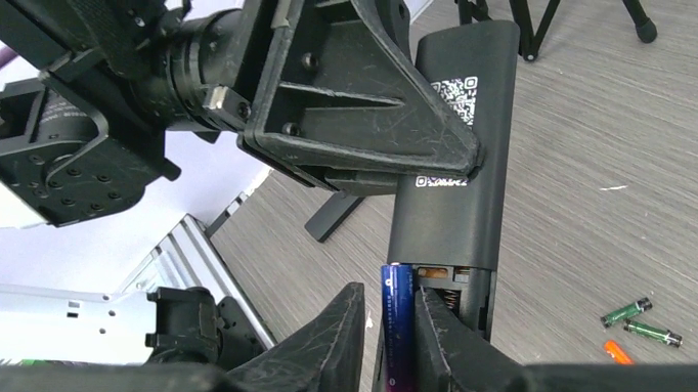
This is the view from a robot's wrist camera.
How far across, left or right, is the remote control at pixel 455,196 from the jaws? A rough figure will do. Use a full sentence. The side-to-side move that centers the gripper on the remote control at pixel 455,196 is 0.02 m to the right.
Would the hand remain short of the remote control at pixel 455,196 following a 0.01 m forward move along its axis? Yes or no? Yes.
